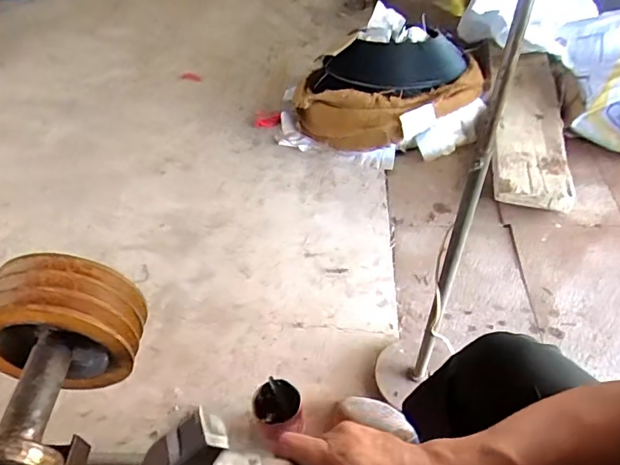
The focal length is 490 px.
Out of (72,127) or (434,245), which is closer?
(434,245)

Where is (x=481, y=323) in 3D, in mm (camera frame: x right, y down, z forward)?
(379, 200, 1080)

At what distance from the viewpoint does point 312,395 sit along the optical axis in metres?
0.979

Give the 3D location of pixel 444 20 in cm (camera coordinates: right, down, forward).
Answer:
(57.1, -90.3, 208.5)

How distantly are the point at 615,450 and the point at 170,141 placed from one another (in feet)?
4.858

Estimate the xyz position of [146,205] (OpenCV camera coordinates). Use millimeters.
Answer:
(-462, -75, 1384)

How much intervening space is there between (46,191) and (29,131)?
0.355 metres

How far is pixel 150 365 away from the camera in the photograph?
1.032 metres

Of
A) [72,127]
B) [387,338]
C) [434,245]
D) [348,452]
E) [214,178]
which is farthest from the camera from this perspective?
[72,127]

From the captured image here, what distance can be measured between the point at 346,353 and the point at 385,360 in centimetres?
9.6

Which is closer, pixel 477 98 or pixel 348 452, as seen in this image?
pixel 348 452

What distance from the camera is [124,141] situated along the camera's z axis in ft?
5.330

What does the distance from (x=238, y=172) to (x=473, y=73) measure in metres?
0.746

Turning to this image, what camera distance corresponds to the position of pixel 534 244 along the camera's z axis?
3.991 feet

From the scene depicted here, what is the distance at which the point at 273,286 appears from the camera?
118.9 centimetres

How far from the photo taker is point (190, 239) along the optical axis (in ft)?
4.285

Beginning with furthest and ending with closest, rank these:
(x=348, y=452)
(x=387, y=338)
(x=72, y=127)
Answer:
(x=72, y=127), (x=387, y=338), (x=348, y=452)

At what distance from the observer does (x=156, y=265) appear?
125.6cm

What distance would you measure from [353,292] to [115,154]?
927 mm

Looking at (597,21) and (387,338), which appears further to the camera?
(597,21)

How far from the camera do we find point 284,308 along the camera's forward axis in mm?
1140

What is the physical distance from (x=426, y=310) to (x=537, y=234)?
376mm

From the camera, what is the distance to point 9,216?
4.559 ft
